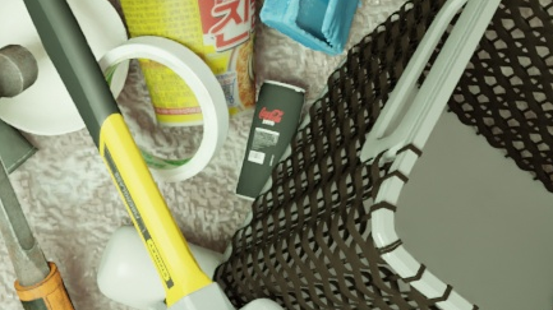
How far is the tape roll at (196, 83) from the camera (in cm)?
73.2
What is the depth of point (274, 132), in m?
0.777
